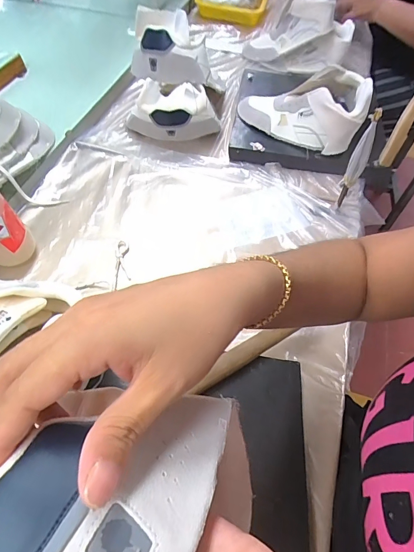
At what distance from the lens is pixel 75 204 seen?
23.11 inches

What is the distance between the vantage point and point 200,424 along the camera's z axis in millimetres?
194

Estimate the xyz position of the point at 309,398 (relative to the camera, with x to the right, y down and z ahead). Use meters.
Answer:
(0.123, 0.147, 0.423)

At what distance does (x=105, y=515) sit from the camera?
0.139m

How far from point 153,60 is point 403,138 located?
462mm

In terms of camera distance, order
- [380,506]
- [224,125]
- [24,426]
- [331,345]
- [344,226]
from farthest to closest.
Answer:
[224,125]
[344,226]
[331,345]
[380,506]
[24,426]

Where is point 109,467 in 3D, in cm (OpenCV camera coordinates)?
(-3.8, 7.5, 13.8)

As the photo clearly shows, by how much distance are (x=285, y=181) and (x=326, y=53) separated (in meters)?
0.437

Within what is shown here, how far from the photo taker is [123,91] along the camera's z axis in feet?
2.573

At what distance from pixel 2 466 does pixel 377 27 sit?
1.159 m

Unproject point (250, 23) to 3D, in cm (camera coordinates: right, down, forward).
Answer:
(12.1, -70.6, 101.3)

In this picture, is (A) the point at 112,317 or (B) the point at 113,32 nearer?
(A) the point at 112,317

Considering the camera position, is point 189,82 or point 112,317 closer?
point 112,317

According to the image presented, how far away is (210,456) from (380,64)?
114.6 centimetres

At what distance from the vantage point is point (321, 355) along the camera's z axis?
456mm

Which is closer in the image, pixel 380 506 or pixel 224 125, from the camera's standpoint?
pixel 380 506

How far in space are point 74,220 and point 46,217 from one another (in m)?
0.048

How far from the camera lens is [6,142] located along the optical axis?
1.815ft

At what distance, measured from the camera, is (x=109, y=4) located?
1098 millimetres

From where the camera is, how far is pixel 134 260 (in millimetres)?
525

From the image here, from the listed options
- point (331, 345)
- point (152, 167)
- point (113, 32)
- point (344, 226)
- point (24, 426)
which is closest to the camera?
point (24, 426)

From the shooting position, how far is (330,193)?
62.1cm

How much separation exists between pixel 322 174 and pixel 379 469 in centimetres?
53.4
